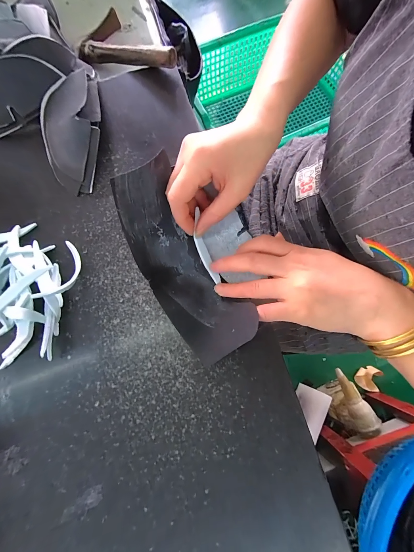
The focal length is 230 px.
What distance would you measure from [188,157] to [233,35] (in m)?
0.67

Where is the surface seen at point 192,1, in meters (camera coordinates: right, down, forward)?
(-0.083, -1.624, 1.381)

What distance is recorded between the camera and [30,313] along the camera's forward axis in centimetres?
21.8

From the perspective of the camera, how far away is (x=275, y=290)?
204 mm

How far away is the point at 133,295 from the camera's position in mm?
251

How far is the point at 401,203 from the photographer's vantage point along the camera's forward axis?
15.3cm

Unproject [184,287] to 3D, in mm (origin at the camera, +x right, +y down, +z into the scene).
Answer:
(-23, 12, 247)

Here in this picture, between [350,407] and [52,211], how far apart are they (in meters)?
0.97

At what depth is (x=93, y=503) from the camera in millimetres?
208

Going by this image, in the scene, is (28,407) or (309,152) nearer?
(28,407)

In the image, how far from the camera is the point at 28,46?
0.26 meters

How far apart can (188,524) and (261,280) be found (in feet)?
0.73

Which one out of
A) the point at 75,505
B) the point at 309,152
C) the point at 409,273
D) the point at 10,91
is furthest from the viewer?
the point at 309,152

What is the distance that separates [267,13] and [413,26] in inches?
89.51

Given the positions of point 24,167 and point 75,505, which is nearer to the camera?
point 75,505

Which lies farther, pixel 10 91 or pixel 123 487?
pixel 10 91

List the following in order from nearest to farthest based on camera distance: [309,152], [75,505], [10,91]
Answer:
[75,505]
[10,91]
[309,152]

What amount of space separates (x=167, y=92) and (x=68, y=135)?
0.15 meters

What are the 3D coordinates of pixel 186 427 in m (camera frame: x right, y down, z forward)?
(-0.019, 0.144, 0.221)

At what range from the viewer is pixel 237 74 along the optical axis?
688mm

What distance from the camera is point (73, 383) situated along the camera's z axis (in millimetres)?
232

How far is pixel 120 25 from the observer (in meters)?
0.37

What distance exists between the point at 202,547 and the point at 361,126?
369 millimetres
